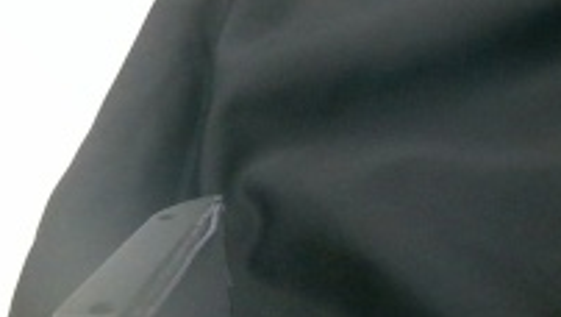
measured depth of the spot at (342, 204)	17.2 centimeters.
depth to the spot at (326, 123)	18.9 centimeters.
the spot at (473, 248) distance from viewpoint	16.4 centimeters.
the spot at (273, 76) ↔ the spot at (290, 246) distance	5.4 centimeters.
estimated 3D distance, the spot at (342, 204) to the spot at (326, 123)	3.0 centimeters.
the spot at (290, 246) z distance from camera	17.5 centimeters.
